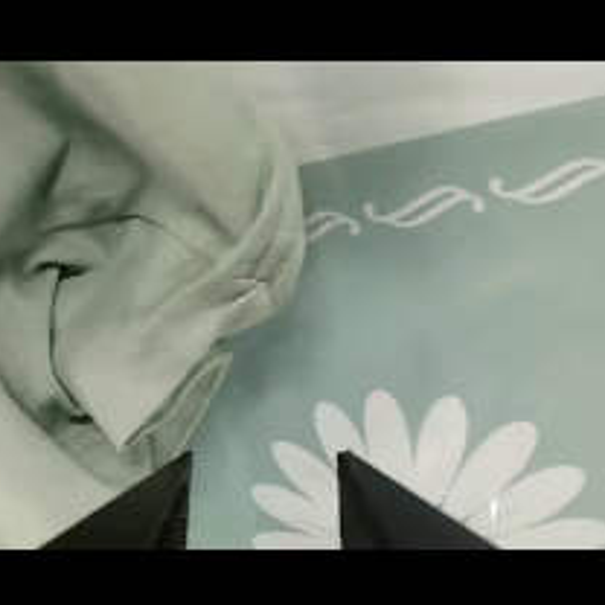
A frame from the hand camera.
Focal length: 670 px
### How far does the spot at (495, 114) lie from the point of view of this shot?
around 184 millimeters

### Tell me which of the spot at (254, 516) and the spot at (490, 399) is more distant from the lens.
the spot at (254, 516)

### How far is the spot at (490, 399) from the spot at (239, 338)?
around 82 millimeters

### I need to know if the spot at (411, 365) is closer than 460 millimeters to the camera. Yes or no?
yes

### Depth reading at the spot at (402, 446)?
around 216 millimeters

